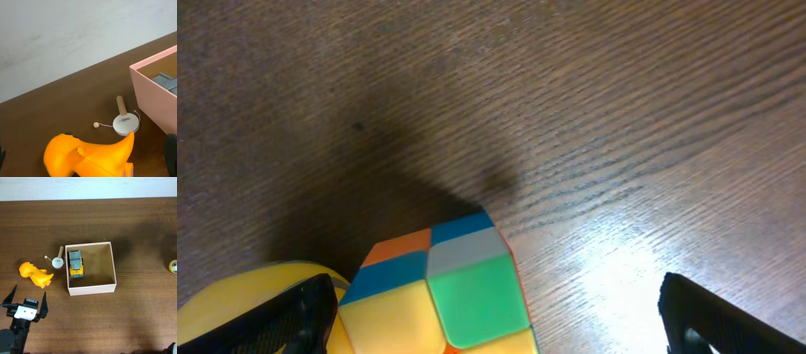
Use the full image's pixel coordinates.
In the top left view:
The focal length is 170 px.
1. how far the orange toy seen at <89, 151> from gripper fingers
5.8in.
